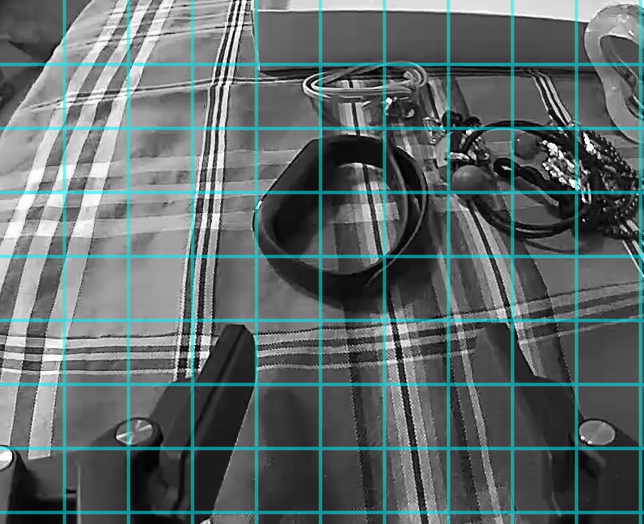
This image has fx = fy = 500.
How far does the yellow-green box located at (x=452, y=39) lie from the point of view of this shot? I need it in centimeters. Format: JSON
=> {"value_cm": 22.0}
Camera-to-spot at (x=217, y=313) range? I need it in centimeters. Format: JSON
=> {"value_cm": 15.8}
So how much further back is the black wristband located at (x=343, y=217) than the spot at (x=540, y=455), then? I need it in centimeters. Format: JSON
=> {"value_cm": 10.7}
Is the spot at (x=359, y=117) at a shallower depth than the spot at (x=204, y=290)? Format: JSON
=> {"value": false}
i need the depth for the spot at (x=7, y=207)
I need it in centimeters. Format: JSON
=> {"value_cm": 18.7}
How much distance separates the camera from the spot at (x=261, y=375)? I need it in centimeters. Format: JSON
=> {"value_cm": 14.4}
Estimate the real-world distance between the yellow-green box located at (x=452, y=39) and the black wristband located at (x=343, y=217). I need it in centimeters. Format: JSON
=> {"value_cm": 11.4}
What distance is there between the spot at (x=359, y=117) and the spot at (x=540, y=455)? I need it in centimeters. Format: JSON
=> {"value_cm": 17.0}
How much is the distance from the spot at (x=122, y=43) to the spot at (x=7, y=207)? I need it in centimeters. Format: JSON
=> {"value_cm": 13.1}
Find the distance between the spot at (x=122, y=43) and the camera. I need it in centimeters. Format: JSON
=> {"value_cm": 26.1}
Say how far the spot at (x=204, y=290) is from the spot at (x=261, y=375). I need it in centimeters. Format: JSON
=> {"value_cm": 3.6}
